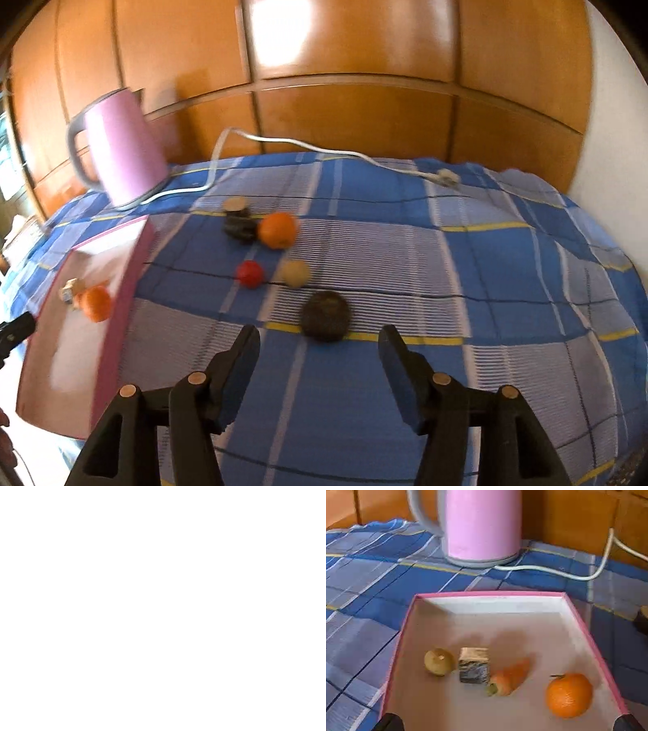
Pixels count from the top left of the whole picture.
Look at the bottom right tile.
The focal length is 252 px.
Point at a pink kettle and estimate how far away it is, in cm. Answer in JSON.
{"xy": [481, 496], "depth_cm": 33.6}
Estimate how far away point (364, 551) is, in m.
0.477
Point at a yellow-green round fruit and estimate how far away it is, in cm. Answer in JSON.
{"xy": [439, 661], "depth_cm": 21.8}
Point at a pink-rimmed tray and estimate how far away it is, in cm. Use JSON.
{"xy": [396, 667], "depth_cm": 20.5}
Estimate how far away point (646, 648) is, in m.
0.295
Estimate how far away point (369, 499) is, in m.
0.596
